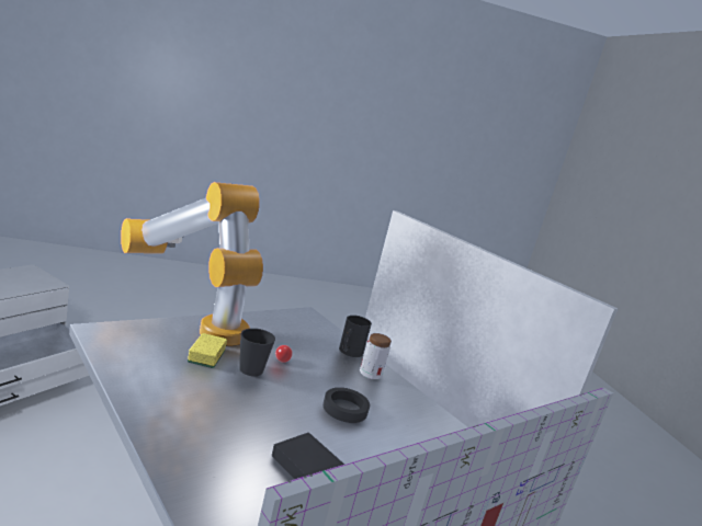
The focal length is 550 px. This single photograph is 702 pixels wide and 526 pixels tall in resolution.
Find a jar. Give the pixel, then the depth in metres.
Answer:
(375, 356), 1.392 metres

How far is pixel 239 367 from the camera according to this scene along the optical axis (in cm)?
130.4

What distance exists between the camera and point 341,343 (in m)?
1.524

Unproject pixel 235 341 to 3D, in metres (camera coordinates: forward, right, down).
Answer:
(1.402, -0.298, 0.201)

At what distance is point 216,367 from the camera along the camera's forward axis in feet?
4.228

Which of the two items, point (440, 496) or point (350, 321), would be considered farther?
point (350, 321)

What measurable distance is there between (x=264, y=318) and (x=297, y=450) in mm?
638

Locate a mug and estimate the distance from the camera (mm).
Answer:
(354, 335), 1494 mm

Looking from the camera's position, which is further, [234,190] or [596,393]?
[234,190]

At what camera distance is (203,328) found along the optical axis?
4.597ft

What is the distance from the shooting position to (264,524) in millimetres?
599

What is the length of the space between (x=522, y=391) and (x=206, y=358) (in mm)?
832

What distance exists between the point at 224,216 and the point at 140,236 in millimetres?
312

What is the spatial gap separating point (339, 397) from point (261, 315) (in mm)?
450

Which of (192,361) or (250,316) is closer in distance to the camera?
(192,361)

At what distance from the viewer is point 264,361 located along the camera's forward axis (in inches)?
50.71

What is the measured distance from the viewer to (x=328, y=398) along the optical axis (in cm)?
123.4

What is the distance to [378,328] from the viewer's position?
6.309 feet

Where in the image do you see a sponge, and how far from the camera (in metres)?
[206, 351], 1.283 metres

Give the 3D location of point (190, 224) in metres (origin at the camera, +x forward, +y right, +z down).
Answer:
(1.447, -0.428, -0.103)
